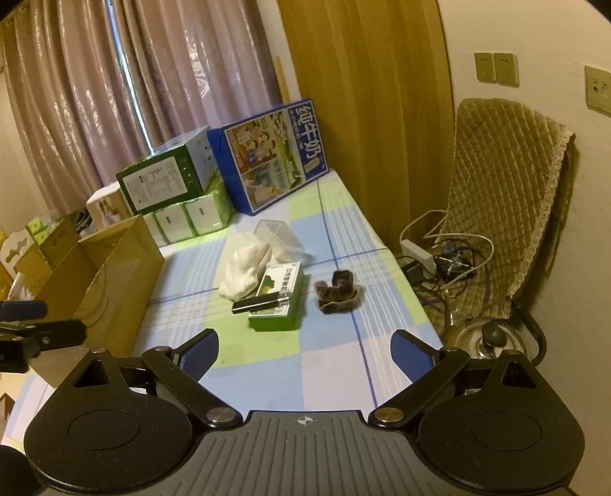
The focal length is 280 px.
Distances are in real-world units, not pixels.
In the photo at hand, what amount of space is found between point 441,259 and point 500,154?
15.63 inches

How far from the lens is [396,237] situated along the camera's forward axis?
1033 millimetres

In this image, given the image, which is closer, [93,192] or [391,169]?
[391,169]

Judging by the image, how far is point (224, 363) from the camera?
357 mm

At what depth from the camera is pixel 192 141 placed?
1.956 feet

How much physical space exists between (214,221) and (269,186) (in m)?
0.16

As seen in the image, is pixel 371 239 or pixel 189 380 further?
pixel 371 239

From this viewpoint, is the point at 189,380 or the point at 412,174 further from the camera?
the point at 412,174

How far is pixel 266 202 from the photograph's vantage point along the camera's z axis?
700 mm

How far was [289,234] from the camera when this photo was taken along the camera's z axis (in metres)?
0.46

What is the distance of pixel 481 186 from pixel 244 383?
0.78 metres

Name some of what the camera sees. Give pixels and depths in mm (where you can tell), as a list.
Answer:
- dark brown fuzzy scrunchie (337, 292): 375 mm
- crumpled white cloth (244, 267): 447 mm
- clear plastic container (277, 233)
- quilted tan cover (507, 198): 584 mm
- tall blue printed carton (275, 157): 673 mm

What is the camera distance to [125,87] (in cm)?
117.5

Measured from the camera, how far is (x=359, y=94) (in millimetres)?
728

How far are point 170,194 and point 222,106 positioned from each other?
3.469 ft

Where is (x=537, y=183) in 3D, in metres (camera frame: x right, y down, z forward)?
(0.520, -0.181, 0.462)

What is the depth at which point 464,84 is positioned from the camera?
66.1cm

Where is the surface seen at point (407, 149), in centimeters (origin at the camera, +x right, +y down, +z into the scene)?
(34.2, -37.9, 84.7)
